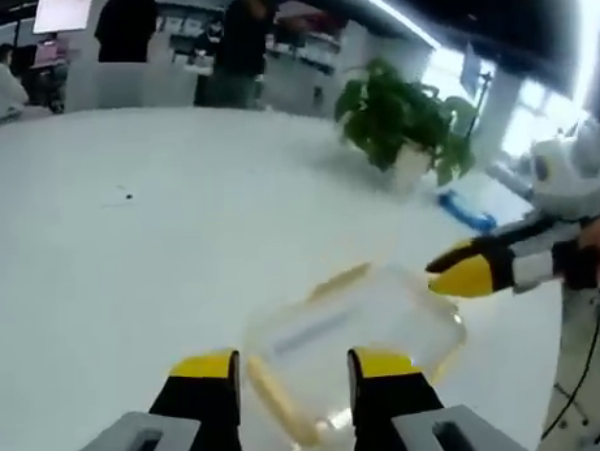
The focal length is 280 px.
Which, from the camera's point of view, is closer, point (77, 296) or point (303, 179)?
point (77, 296)

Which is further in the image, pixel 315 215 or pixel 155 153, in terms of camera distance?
pixel 155 153

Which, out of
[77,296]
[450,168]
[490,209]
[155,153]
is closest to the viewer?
[77,296]

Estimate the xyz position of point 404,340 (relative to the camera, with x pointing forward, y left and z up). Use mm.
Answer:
(262, -111, -123)

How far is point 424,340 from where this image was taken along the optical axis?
0.877 feet

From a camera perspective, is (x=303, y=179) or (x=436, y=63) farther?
(x=436, y=63)

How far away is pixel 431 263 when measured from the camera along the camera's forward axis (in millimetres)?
243

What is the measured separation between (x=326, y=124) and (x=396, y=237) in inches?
32.95

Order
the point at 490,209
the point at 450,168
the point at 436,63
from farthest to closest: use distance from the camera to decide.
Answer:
the point at 436,63
the point at 490,209
the point at 450,168

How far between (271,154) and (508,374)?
2.040ft

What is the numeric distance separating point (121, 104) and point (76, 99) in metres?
0.17

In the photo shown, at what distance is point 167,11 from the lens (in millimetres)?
2616

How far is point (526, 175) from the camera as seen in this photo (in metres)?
3.08

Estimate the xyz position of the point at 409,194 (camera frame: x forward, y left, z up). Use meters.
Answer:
(0.644, -0.270, 0.075)

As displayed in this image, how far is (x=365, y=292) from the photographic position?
31.4 cm

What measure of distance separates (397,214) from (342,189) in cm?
12.1

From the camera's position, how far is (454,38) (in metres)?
3.37

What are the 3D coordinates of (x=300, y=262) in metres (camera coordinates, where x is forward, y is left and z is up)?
(0.331, 0.000, -0.045)

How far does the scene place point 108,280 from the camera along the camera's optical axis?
0.23 metres

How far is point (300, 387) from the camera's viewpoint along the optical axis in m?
0.20

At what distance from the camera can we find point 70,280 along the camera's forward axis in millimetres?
204

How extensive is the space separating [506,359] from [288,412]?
0.32m

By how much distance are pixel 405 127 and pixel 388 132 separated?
44mm
